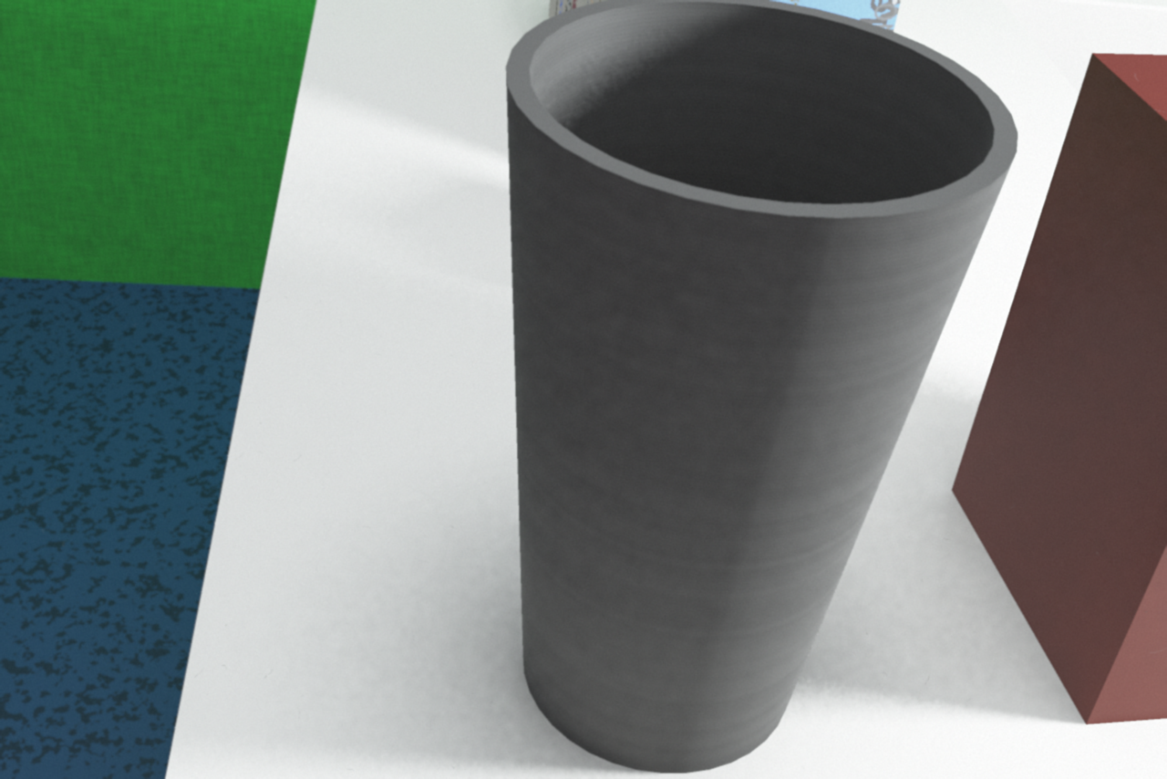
Prompt: Estimate how far from the lens the cup at <718, 342> is. [centimetres] Roughly is fine. Leave out the unit.
Response: 17

Prompt: depth from camera for the spot at pixel <1138, 49>
[centimetres] Roughly is fine. Leave out the unit.
Response: 55

Prompt: how far the cup at <718, 342> from the spot at pixel <736, 70>
[centimetres] Roughly is fine. Leave out the unit.
Response: 6

Prompt: Identify whichever of the spot at pixel <130, 605> and the spot at pixel <690, 534> lies farther from the camera.
Response: spot at pixel <130, 605>

Prompt: Between the spot at pixel <828, 298> and the spot at pixel <914, 30>, which is nearer the lens?
Response: spot at pixel <828, 298>

Prompt: What's the z-distance of the spot at pixel <858, 364> from the camera? [centimetres] Roughly is fine. Leave out the unit.
Response: 18

Prompt: the depth at the spot at pixel <736, 70>? [centimetres] Roughly is fine. Leave out the unit.
Response: 21

Prompt: How far is it from the spot at pixel <690, 534> over to the spot at pixel <828, 298>? [centimetres] Roughly is fine. Leave out the unit.
Response: 4

